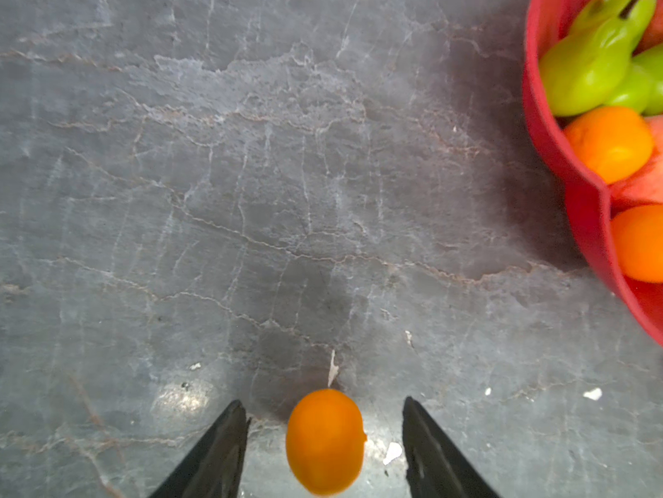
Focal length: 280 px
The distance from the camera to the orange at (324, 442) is 9.7 centimetres.
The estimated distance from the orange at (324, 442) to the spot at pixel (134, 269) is 10.0 centimetres.
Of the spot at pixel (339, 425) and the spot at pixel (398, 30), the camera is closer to the spot at pixel (339, 425).
